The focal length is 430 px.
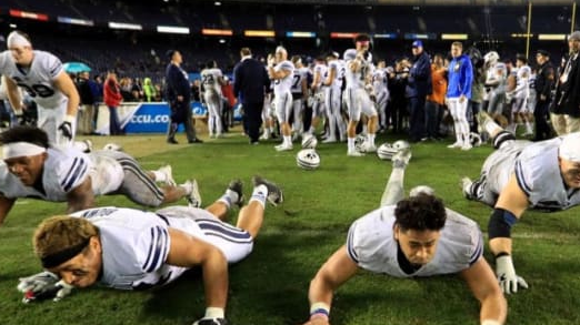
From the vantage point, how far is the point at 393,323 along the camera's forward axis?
8.21ft

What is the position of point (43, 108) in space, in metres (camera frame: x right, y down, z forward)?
(-2.78, -0.61, 4.85)

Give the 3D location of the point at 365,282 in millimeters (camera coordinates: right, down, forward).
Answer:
(539, 862, 3047)

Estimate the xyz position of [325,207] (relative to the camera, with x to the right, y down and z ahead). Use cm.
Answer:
(40, 52, 488)

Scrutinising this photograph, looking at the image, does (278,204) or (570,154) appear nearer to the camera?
(570,154)

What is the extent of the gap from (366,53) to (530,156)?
6419 millimetres

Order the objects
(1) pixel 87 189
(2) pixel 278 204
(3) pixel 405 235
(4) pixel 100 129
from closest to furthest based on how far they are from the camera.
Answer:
(3) pixel 405 235 → (1) pixel 87 189 → (2) pixel 278 204 → (4) pixel 100 129

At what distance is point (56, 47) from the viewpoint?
34.7m

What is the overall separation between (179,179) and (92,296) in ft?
12.3

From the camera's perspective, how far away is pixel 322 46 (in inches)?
1713

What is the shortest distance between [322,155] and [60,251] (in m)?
6.96

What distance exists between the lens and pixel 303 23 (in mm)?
42551

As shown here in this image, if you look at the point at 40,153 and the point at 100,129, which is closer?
the point at 40,153

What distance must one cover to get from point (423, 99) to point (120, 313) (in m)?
8.71

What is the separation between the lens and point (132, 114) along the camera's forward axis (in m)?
14.7

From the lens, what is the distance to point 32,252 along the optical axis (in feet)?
12.4

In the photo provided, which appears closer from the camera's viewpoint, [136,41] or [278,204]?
[278,204]

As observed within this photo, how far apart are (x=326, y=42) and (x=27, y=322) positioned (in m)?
43.0

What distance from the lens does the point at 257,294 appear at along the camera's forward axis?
9.48ft

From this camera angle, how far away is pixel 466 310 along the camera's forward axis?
2.64m

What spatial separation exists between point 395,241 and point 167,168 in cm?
348

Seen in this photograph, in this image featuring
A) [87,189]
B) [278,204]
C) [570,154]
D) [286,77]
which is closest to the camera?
[570,154]

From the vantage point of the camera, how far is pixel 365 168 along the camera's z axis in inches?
285
